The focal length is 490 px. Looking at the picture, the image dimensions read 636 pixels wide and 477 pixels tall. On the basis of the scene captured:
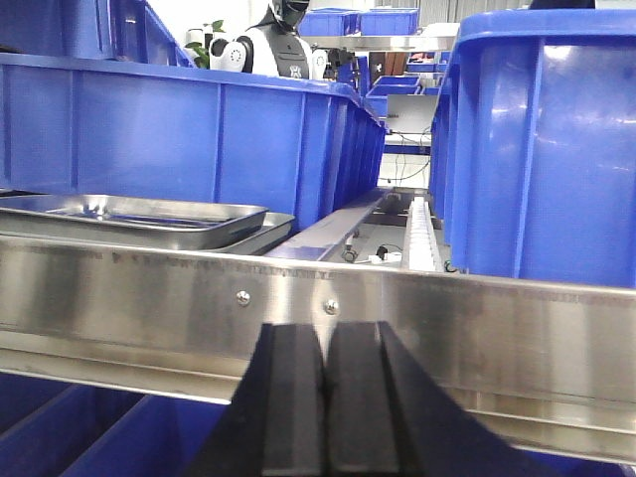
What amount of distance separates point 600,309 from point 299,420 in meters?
0.243

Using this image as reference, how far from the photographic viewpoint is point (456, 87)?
37.1 cm

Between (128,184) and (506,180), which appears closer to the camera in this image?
(506,180)

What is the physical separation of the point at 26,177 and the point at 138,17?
0.510m

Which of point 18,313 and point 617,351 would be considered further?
point 18,313

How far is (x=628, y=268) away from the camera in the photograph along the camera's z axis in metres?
0.287

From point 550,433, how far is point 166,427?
713mm

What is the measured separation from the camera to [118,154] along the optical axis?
0.600 m

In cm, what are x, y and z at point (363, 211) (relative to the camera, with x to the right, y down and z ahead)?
(5.4, -1.7, 61.5)

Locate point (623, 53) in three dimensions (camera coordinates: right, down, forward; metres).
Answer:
(0.166, -0.095, 0.268)

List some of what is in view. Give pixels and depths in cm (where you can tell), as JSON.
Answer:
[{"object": "silver trays", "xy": [129, 217]}, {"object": "broad steel shelf beam", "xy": [477, 328], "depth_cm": 27.8}, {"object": "roller track", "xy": [421, 233]}]

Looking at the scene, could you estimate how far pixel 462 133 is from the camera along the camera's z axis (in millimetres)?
326

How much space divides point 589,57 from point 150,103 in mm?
468

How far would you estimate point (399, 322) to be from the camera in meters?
0.285

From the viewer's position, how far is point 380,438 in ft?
0.254

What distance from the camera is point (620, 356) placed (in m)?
0.268

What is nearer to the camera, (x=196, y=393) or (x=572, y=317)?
(x=572, y=317)

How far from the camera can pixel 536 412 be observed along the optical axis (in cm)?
28.1
